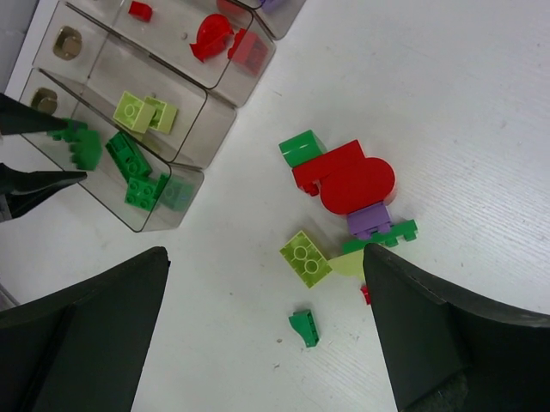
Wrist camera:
<question>Along the gripper's forward direction, how far do the fingertips have left to the green block @ 302,255? Roughly is fine.</question>
<answer>4 inches</answer>
<question>Is the target, the green block @ 302,255, left or right of where the fingers are?</question>
<answer>right</answer>
